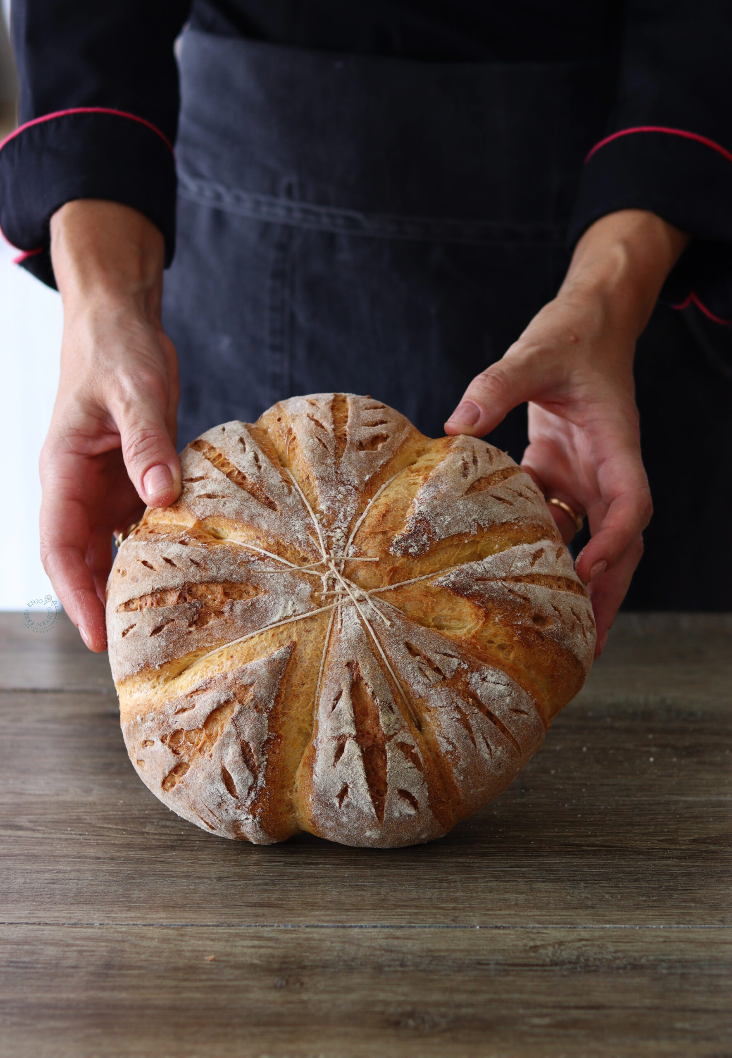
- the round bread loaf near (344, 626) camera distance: 64.0 cm
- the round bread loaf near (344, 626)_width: 22.5 cm
